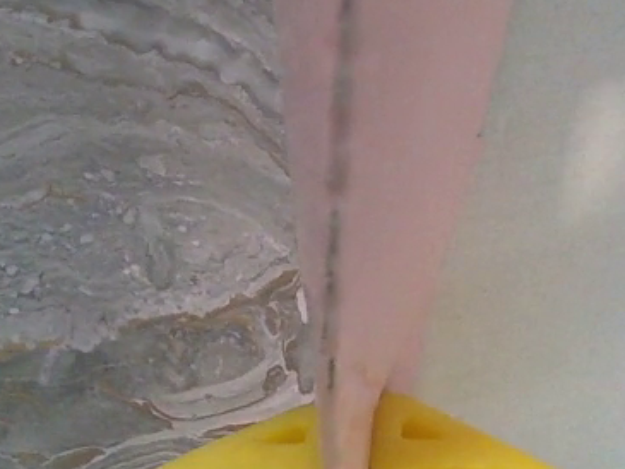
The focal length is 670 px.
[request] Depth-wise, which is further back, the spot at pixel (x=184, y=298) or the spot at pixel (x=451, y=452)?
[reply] The spot at pixel (x=184, y=298).
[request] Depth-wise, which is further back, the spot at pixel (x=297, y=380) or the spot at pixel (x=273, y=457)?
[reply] The spot at pixel (x=297, y=380).
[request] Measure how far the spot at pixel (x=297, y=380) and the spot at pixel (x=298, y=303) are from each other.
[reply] 26 millimeters.
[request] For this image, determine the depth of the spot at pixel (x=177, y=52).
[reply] 257 millimeters.
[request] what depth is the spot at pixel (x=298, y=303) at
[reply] 238 millimeters.
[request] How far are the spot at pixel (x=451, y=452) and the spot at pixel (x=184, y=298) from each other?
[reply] 165 millimeters.
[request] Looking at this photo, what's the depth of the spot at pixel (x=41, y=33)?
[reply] 246 millimeters.
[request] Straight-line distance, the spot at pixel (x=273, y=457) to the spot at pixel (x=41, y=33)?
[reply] 219 millimeters.
